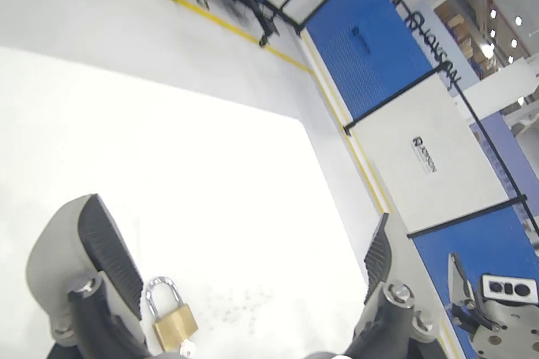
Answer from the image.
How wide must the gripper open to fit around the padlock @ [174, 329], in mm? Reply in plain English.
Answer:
The breadth of the padlock @ [174, 329] is about 37mm.
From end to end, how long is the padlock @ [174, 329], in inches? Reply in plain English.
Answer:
The true length of the padlock @ [174, 329], not its pixel size, is 3.1in.
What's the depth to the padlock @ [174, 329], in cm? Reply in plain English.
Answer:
Relative to the camera, the padlock @ [174, 329] sits at a depth of 28.6cm.
